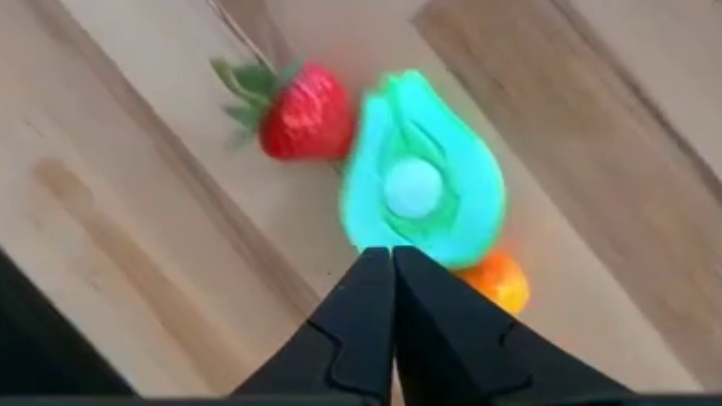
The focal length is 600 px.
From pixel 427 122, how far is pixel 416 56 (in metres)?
0.025

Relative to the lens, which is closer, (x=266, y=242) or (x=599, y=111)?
(x=599, y=111)

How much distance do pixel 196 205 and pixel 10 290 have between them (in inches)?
3.79

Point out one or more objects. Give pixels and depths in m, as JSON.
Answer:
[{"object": "red strawberry", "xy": [300, 119], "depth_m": 0.172}]

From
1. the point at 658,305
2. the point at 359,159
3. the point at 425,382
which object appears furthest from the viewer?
the point at 658,305

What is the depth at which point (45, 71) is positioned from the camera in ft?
0.681

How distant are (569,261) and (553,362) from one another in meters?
0.145

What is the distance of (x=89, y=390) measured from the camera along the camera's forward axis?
0.838 feet

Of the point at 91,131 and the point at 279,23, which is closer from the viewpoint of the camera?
the point at 279,23

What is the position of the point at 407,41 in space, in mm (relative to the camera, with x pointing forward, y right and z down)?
(186, 14, -51)

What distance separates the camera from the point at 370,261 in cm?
9.7

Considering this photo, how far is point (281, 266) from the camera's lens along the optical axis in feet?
0.722

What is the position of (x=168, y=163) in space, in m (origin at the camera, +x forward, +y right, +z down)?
(0.213, -0.069, -0.014)

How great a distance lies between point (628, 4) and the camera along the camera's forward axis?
0.567 feet

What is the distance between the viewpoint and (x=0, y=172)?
225 millimetres

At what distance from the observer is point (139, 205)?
0.220m

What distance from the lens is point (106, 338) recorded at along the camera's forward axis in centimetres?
24.5

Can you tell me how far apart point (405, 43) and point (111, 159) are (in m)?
0.114
